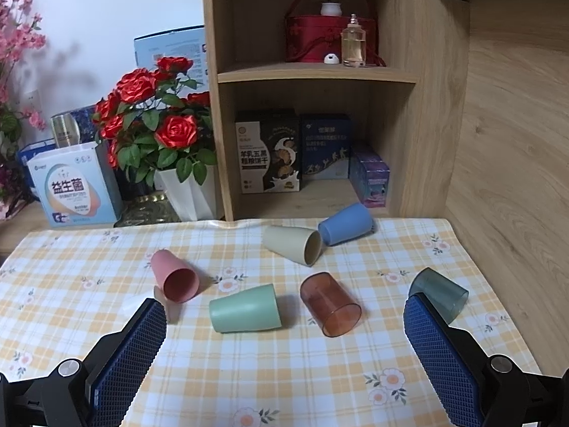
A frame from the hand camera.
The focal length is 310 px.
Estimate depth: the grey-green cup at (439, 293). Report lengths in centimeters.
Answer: 46 cm
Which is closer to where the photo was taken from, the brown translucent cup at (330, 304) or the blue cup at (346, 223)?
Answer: the brown translucent cup
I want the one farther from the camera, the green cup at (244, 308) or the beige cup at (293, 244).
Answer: the beige cup
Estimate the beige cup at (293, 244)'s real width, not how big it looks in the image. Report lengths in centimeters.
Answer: 7 cm
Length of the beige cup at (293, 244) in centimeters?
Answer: 13 cm
